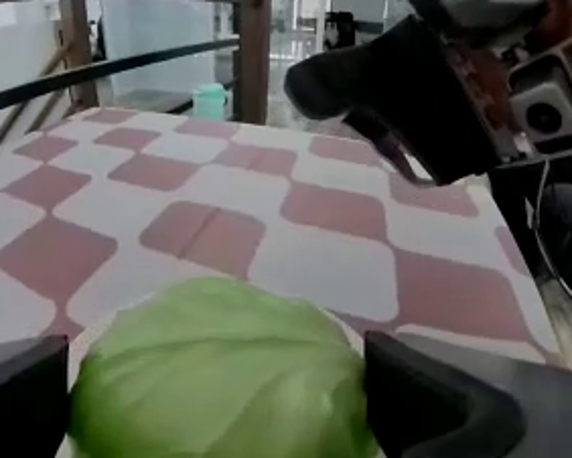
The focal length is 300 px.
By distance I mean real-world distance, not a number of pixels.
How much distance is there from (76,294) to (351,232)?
23.7 centimetres

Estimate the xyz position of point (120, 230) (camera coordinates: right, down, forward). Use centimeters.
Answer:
(-14.7, 0.3, 24.8)

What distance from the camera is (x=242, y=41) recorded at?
1387mm

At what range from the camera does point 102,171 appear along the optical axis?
1.048ft

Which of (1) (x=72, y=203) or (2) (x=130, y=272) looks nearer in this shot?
(2) (x=130, y=272)

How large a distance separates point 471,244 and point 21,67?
262.2cm

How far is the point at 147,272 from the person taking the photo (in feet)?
0.714

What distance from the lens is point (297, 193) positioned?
0.328 meters

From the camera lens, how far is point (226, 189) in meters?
0.318

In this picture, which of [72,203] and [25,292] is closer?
[25,292]

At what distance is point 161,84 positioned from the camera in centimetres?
384.4

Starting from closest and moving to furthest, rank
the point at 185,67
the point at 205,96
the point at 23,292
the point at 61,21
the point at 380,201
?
1. the point at 23,292
2. the point at 380,201
3. the point at 205,96
4. the point at 61,21
5. the point at 185,67

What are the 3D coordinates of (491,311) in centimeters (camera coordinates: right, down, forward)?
(16.4, 6.7, 22.9)

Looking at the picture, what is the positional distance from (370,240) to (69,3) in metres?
2.599

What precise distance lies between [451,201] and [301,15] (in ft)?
12.276

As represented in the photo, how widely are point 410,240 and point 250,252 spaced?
5.92 inches

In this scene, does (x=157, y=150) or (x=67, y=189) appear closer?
(x=67, y=189)

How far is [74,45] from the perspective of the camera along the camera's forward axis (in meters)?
1.735

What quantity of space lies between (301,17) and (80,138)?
3.689m

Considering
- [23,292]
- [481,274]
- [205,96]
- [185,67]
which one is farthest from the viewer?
[185,67]

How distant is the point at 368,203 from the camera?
32.6 cm

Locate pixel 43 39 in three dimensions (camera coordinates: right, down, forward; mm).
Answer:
(-1746, -1398, 1537)

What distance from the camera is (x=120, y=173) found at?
0.320 m
